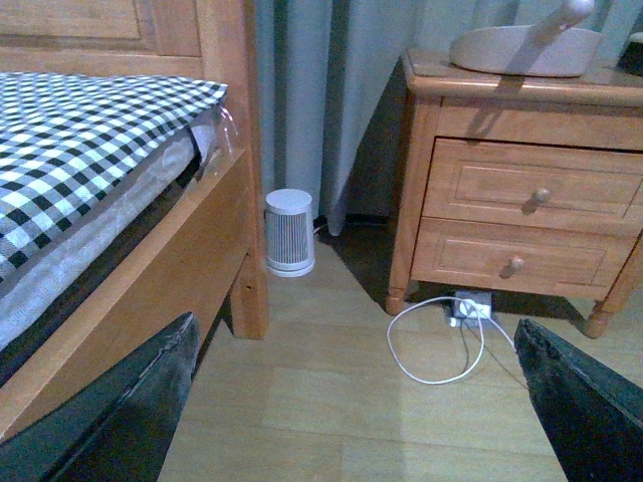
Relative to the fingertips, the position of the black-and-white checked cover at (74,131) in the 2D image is higher.
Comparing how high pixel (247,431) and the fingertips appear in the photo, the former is lower.
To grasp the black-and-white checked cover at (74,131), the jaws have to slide left.
